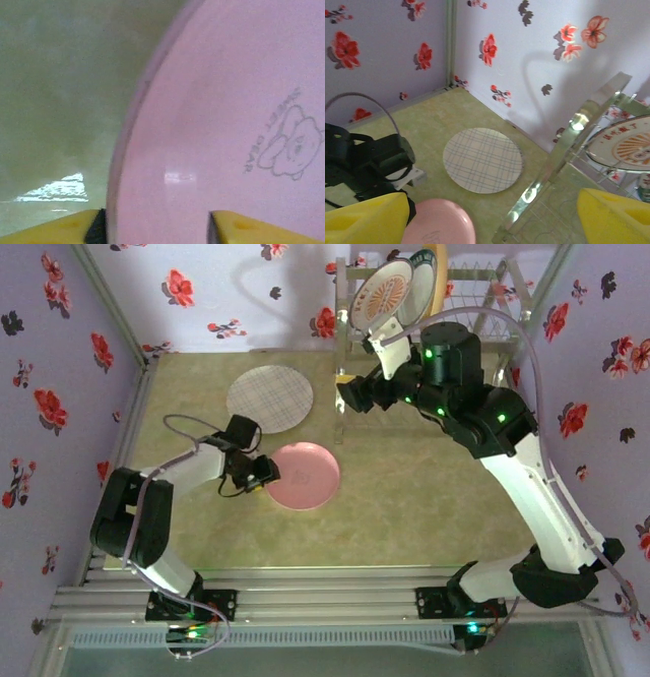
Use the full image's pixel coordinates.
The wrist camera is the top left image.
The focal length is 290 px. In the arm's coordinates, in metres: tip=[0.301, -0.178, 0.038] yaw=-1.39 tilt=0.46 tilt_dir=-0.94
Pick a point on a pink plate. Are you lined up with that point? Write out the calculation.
Pink plate: at (274, 84)
Where the gripper would land: (140, 183)
Error right in the picture ≈ 0.061 m
Error up in the picture ≈ 0.032 m
Picture right, in the arm's axes = (cos(yaw), sin(yaw)) = (cos(-1.39), sin(-1.39)) = (0.180, -0.984)
Picture up, in the arm's axes = (-sin(yaw), cos(yaw)) = (0.984, 0.180)
Move = error right × picture right + error up × picture up = 0.061 × (0.180, -0.984) + 0.032 × (0.984, 0.180) = (0.042, -0.054) m
Target = tip + move = (0.301, -0.178) + (0.042, -0.054) = (0.343, -0.232) m
Distance to move = √(0.042² + (-0.054)²) = 0.068 m
Lined up (within 0.02 m)? 0.068 ≥ 0.02, so no
